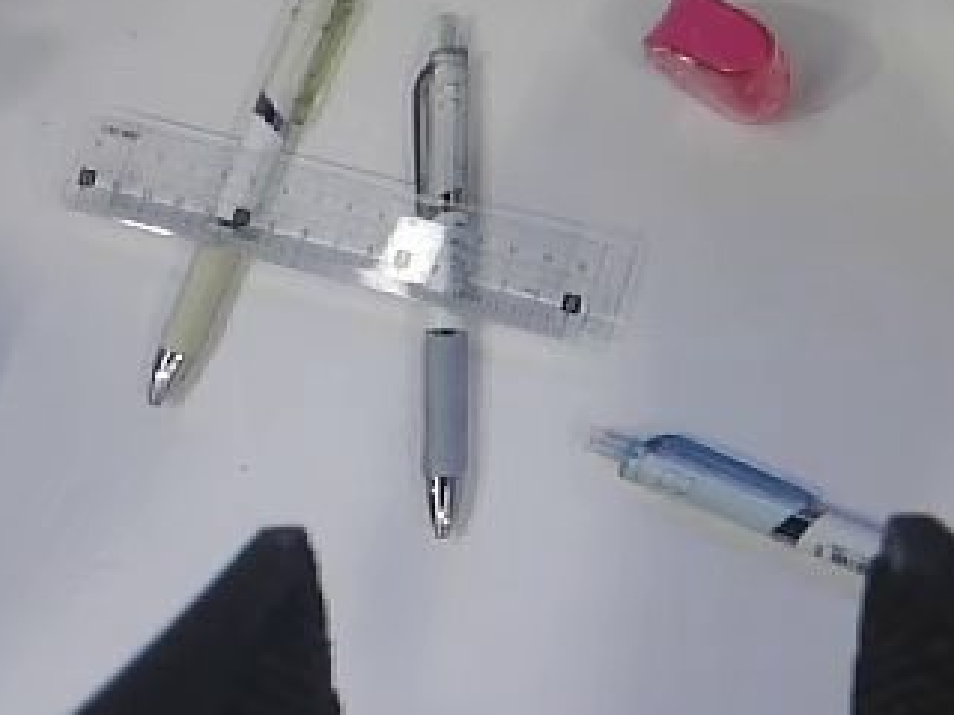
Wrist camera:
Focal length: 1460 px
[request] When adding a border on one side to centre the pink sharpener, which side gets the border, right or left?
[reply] right
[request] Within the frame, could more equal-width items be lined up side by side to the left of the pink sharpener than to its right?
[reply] yes
